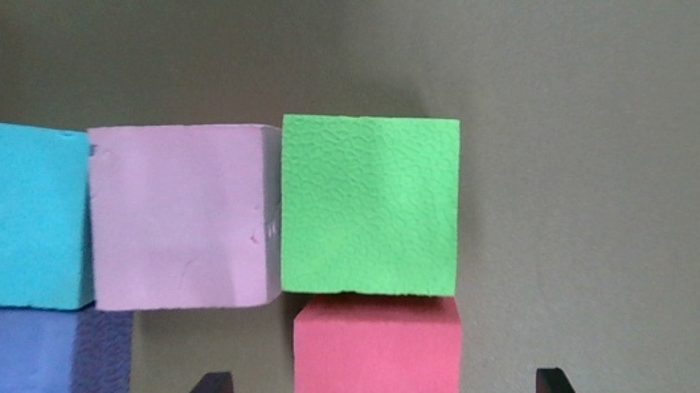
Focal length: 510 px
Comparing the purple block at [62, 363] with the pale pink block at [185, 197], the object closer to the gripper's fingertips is the pale pink block.
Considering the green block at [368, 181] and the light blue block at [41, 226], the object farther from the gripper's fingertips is the light blue block.
